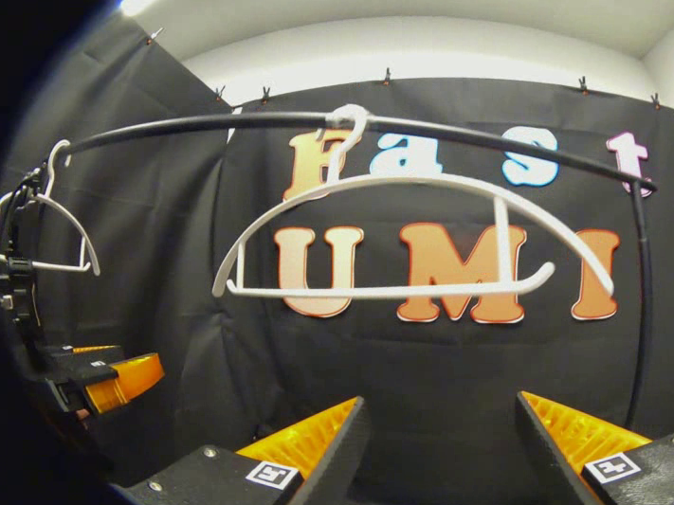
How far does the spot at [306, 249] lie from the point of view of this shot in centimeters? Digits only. 110.7
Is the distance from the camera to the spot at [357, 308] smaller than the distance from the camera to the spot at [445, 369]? no
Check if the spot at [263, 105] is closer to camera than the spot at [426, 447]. no
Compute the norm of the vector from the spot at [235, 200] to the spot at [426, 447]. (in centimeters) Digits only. 124.1
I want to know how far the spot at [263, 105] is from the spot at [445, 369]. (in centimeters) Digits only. 149.4
